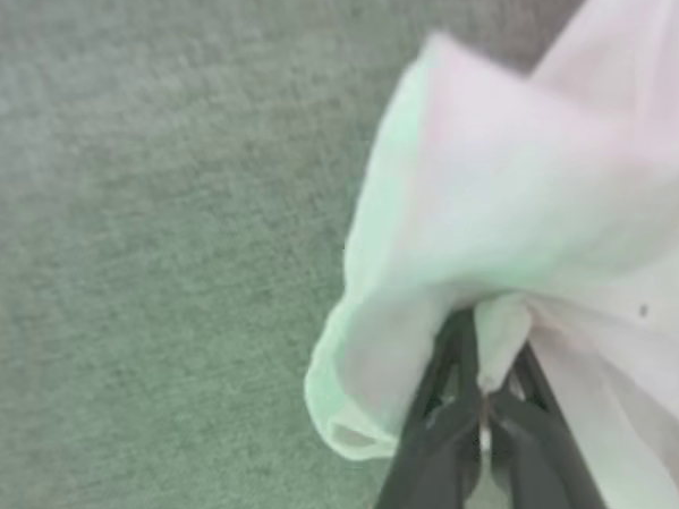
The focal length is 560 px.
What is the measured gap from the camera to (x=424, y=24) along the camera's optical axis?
82 millimetres

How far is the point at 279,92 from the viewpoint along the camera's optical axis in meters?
0.09

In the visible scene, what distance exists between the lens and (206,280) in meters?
0.10

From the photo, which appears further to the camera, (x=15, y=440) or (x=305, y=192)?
(x=15, y=440)

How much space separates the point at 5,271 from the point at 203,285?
32 mm

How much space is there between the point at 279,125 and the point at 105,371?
54 mm

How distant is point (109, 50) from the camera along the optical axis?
3.55 inches

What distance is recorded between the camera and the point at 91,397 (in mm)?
112

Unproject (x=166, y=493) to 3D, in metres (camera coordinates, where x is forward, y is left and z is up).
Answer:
(0.120, 0.033, -0.047)

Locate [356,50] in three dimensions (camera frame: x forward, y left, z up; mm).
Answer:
(84, -2, 30)

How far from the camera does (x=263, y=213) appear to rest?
95mm

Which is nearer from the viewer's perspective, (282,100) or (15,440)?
(282,100)

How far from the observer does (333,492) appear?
11.7 cm

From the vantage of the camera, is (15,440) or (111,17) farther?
(15,440)

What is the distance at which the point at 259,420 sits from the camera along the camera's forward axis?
0.11 metres

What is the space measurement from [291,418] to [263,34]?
0.07 m

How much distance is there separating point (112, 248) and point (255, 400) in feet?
0.12

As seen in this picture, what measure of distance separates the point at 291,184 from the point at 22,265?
47mm

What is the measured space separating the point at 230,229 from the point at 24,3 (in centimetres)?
4.2

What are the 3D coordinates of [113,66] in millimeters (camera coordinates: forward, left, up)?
(91, 32, 28)

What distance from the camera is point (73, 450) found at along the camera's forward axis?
118mm
